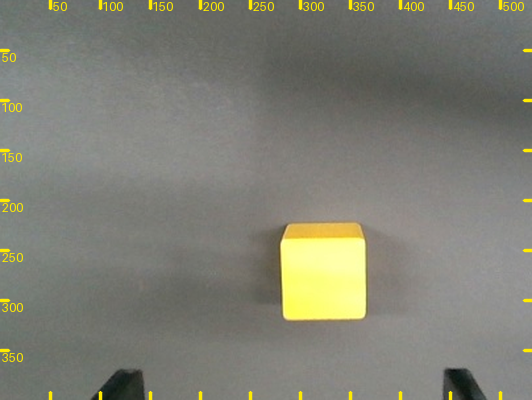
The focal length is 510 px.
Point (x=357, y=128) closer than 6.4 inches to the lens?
No.

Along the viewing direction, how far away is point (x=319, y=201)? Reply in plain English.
Relative to the camera, point (x=319, y=201) sits at a depth of 13.6 inches.

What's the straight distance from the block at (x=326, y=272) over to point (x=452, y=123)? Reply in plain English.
A straight line from the block at (x=326, y=272) to point (x=452, y=123) would be 5.2 inches long.

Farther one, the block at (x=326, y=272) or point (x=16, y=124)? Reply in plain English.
Between the block at (x=326, y=272) and point (x=16, y=124), the one lying at greater depth is point (x=16, y=124).

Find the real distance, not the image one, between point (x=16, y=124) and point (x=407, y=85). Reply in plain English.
The distance from point (x=16, y=124) to point (x=407, y=85) is 10.4 inches.

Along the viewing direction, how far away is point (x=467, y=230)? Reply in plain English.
Point (x=467, y=230) lies at roughly 13.2 inches from the camera.

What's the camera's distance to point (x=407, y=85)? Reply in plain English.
From the lens, point (x=407, y=85) is about 12.9 inches away.

